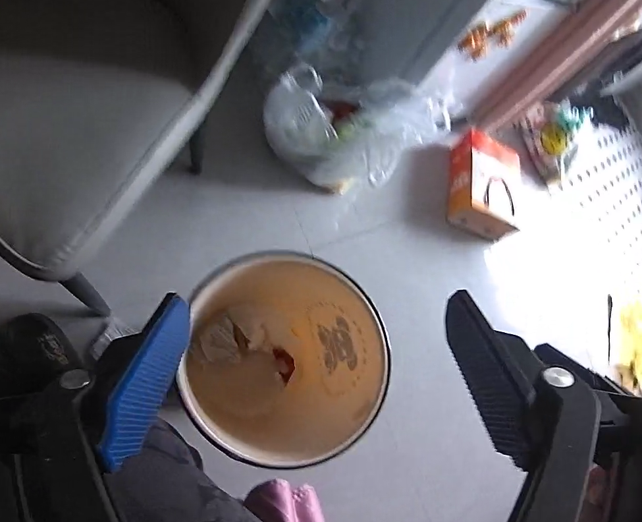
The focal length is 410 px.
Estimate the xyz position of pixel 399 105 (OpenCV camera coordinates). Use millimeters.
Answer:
(163, -314, 773)

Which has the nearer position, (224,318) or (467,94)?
(224,318)

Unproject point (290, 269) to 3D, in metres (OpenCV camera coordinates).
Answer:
(-0.036, 0.011, 0.486)

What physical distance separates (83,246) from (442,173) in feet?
3.342

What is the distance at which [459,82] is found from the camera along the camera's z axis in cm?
92.3

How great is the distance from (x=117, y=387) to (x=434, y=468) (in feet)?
3.293

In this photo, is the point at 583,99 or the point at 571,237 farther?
the point at 583,99

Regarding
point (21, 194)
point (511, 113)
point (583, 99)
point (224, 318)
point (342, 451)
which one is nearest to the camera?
point (21, 194)

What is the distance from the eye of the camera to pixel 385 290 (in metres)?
0.971

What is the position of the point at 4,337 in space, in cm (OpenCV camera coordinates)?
(-61.3, 18.3, 60.8)

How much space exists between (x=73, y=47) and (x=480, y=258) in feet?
3.555

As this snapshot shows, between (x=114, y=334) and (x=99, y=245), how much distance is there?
409 millimetres

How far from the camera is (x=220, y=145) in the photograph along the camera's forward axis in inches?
36.09

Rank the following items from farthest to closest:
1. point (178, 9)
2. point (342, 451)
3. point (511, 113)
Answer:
point (511, 113) → point (178, 9) → point (342, 451)

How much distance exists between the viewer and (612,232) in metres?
1.423

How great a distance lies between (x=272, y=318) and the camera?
64.6 centimetres

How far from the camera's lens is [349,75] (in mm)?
933

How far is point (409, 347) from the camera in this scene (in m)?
0.955

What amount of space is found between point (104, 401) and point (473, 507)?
1.134 meters

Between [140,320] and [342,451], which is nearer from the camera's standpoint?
[342,451]

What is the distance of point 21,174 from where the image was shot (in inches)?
13.48

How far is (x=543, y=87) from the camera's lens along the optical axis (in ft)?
3.249

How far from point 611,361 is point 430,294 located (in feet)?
2.833
